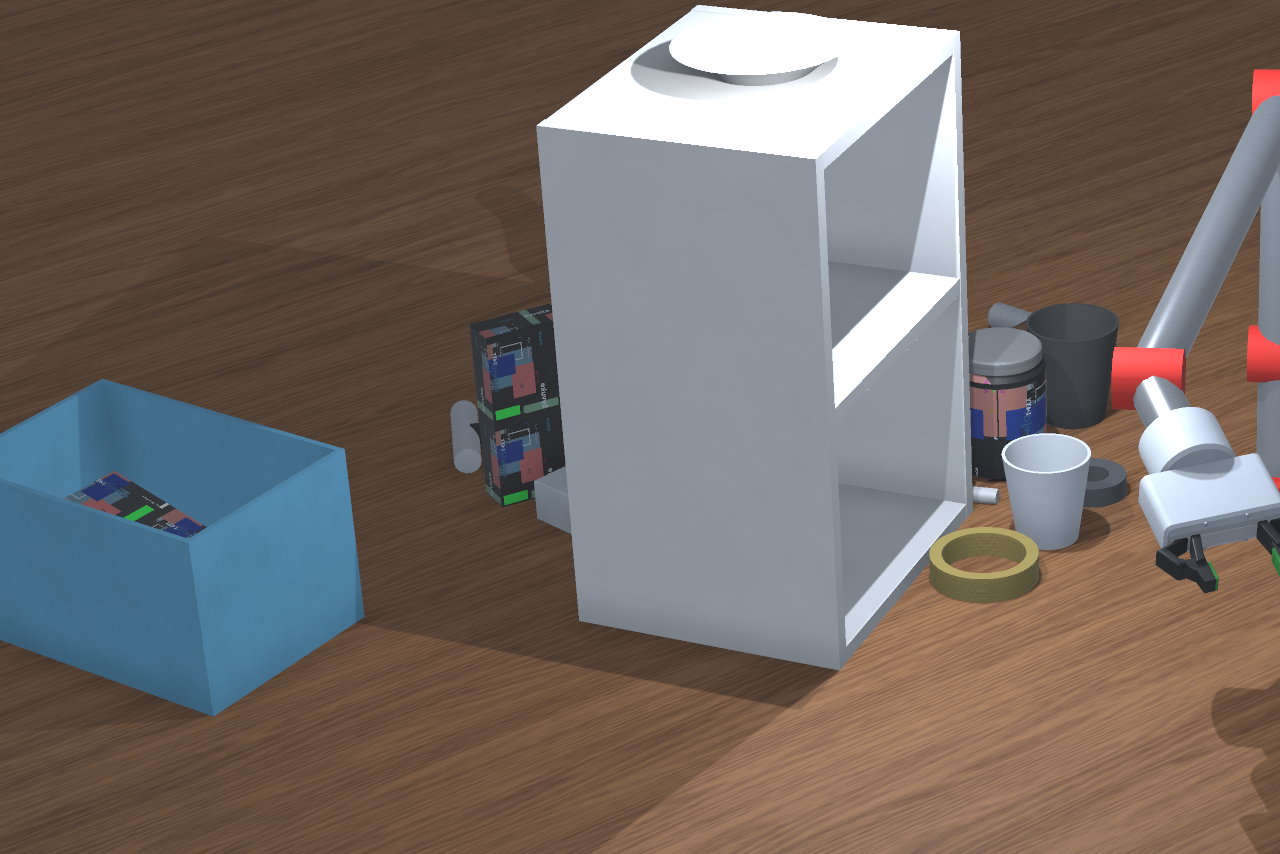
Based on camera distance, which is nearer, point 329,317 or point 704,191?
point 704,191

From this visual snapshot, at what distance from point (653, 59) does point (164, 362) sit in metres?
0.861

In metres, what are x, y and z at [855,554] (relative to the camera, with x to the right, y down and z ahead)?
(0.196, 0.116, 3.064)

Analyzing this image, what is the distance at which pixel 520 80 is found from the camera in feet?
14.026

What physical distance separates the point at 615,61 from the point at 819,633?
156.3cm

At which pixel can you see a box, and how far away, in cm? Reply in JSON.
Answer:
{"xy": [517, 402], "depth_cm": 318.7}

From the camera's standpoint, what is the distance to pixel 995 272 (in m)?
3.641

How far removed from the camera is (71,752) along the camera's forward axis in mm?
2874

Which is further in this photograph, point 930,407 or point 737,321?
point 930,407

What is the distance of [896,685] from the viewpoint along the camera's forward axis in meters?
2.881

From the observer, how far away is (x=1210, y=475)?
8.754ft

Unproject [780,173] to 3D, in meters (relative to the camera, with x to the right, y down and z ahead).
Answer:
(0.113, -0.204, 2.721)

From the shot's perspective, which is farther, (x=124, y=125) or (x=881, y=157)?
(x=124, y=125)

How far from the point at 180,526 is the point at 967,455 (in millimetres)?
724

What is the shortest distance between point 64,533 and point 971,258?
46.10 inches

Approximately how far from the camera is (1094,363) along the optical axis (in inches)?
128.11

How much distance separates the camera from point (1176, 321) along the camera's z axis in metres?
2.791

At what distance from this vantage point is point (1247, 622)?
2.936 meters

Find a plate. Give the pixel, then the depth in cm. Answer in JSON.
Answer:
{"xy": [760, 46], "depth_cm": 293.4}
